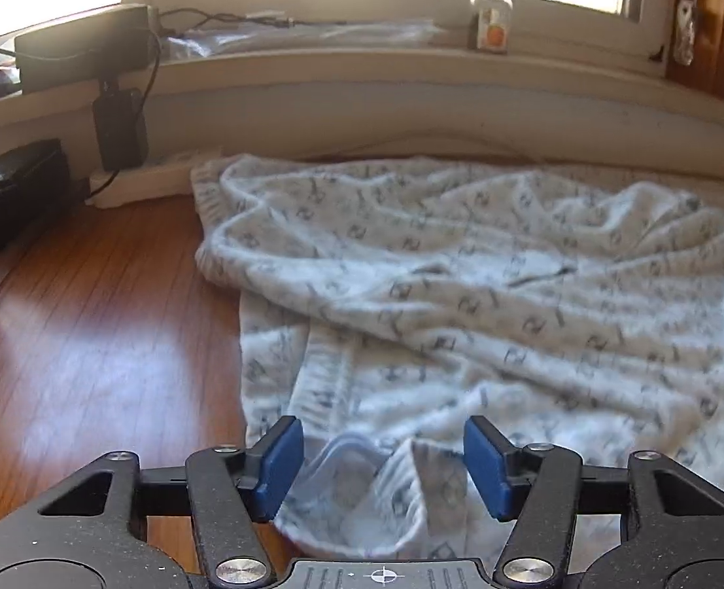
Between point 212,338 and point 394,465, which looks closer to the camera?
point 394,465

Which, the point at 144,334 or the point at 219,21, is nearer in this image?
the point at 144,334

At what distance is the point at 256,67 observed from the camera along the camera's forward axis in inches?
15.54

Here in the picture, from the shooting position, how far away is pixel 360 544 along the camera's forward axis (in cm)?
15.1

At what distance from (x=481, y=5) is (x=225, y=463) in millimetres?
514

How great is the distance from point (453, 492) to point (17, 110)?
46.2cm

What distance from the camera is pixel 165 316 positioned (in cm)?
26.3

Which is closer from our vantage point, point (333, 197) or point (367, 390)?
point (367, 390)

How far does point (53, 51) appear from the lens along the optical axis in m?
0.32

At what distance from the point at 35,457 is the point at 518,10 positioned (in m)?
0.63

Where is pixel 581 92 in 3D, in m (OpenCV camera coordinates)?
(0.223, -0.209, 0.440)

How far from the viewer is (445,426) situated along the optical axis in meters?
0.19

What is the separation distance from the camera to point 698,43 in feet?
1.58

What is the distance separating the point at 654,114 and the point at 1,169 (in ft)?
2.29

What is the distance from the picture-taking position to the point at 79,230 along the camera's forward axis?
1.168ft

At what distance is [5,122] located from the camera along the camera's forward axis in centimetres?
35.3

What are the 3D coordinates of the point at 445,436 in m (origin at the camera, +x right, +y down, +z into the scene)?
(0.033, 0.056, 0.189)

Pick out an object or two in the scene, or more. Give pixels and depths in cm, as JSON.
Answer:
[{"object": "wooden table", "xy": [99, 332], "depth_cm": 25.0}, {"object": "windowsill", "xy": [439, 64], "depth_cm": 41.5}, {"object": "small jar", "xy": [492, 18], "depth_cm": 45.4}, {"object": "pale grey garment", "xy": [505, 306], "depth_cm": 24.6}]
